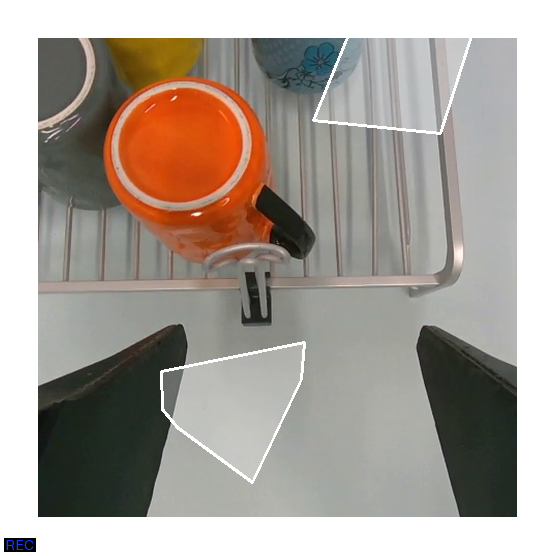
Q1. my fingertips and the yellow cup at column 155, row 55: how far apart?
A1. ~0.229 metres

